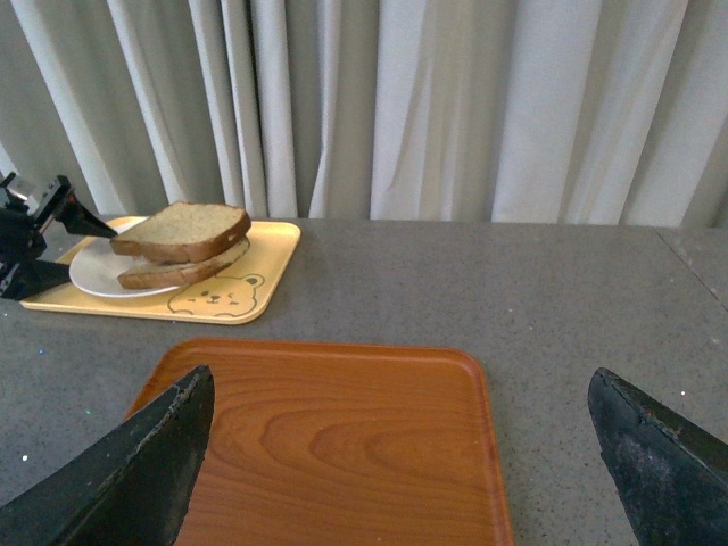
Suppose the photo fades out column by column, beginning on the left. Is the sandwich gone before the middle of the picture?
yes
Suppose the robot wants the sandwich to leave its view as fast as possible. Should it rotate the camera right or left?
right
